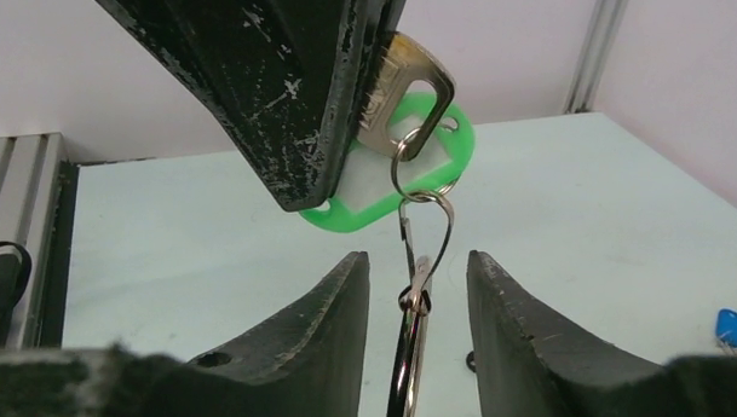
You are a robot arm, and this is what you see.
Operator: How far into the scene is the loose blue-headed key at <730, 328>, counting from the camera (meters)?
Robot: The z-distance from the camera to the loose blue-headed key at <730, 328> is 0.427m.
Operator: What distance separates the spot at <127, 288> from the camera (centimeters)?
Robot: From the lens, the spot at <127, 288> is about 44.0cm away.
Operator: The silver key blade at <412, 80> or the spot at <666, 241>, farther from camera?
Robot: Comparing the spot at <666, 241> and the silver key blade at <412, 80>, the more distant object is the spot at <666, 241>.
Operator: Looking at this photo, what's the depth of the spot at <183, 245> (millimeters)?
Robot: From the viewpoint of this photo, the spot at <183, 245> is 483mm away.
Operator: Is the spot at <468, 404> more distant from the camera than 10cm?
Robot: Yes.
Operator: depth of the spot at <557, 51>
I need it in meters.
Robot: From the viewpoint of this photo, the spot at <557, 51> is 0.764m away.
